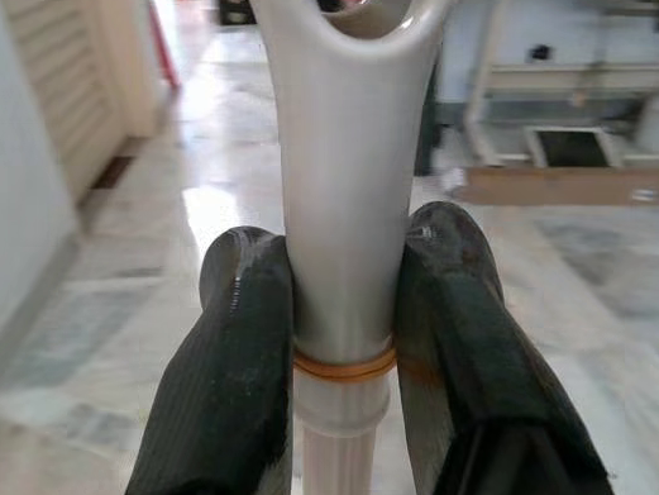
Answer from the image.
What's the depth to point (603, 338) in centimeters? Digits only. 106.1
Straight-line distance, point (224, 219) to point (352, 489) in centimeters? Digits only. 134.3
ok so point (224, 219) and point (12, 399), which one is further away from the camera in this shot point (224, 219)
For this image, determine the depth of point (60, 417). (Unit: centimeters) Digits only. 93.2
